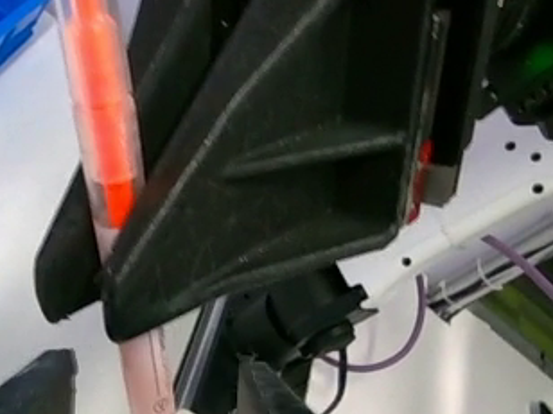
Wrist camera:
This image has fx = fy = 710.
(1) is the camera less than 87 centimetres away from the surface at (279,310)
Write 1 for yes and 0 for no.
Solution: 1
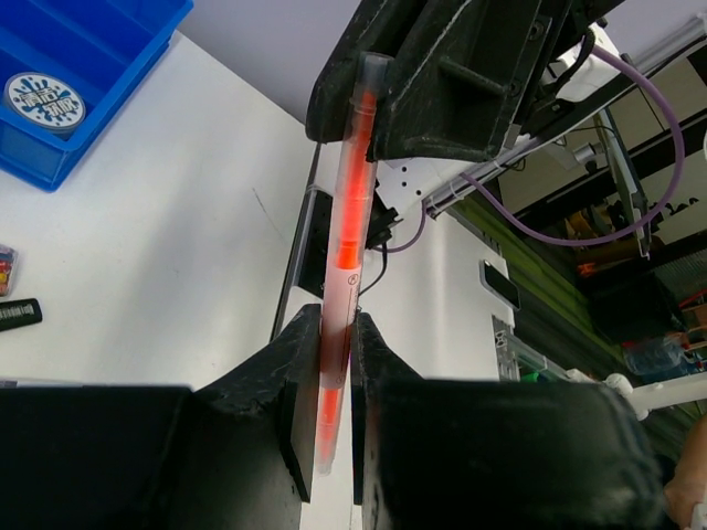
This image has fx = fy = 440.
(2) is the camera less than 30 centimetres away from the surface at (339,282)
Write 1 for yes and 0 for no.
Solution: 1
